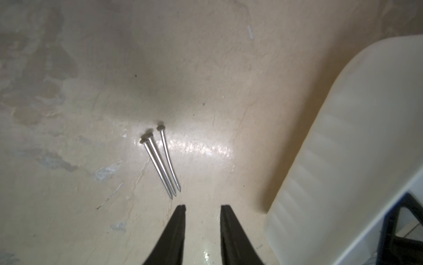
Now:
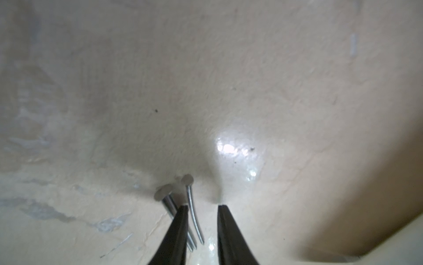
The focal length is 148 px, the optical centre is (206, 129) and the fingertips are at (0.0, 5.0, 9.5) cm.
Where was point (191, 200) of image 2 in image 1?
[166, 147]
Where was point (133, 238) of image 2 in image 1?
[123, 187]
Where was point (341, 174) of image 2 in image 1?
[270, 124]
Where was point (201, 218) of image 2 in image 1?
[175, 164]
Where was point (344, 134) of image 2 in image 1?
[262, 91]
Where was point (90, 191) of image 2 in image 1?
[90, 141]
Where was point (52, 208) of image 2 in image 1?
[61, 158]
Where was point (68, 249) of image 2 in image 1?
[71, 200]
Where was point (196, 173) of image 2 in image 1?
[167, 124]
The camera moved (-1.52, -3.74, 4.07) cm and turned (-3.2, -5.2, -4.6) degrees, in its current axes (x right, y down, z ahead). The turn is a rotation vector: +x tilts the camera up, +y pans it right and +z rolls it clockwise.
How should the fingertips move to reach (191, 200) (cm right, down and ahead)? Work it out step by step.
In image 1: (166, 147)
Lens distortion: small
Corrected for the turn = (166, 147) rotated by (3.2, 5.2, 4.6) degrees = (179, 136)
Parallax in y = 136 - 200 = -64 px
Pixels from centre = 136 - 129 = 7 px
Depth = (focal length * move down - pixels from centre * move ahead) / parallax = (148 * (-3.74) - 7 * 4.07) / (-64) = (-553.52 - 28.49) / (-64) = -582.01 / (-64) = 9.1 cm
Right of the camera ~ -1.0 cm
Down from the camera ~ 4.0 cm
From the fingertips = (right, down, depth) - fingertips = (-1.0, 4.0, 9.1) - (0.0, 5.0, 9.5) = (-1.0, -1.0, -0.4) cm
Between the fingers? maybe
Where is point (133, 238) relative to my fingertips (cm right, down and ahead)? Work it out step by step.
In image 1: (123, 187)
Lens distortion: small
Corrected for the turn = (123, 187) rotated by (3.2, 5.2, 4.6) degrees = (137, 169)
Parallax in y = 169 - 238 = -69 px
Pixels from centre = 169 - 129 = 40 px
Depth = (focal length * move down - pixels from centre * move ahead) / parallax = (148 * (-3.74) - 40 * 4.07) / (-69) = (-553.52 - 162.8) / (-69) = -716.32 / (-69) = 10.4 cm
Right of the camera ~ -5.2 cm
Down from the camera ~ 7.2 cm
From the fingertips = (right, down, depth) - fingertips = (-5.2, 7.2, 10.4) - (0.0, 5.0, 9.5) = (-5.2, 2.2, 0.9) cm
Between the fingers? no
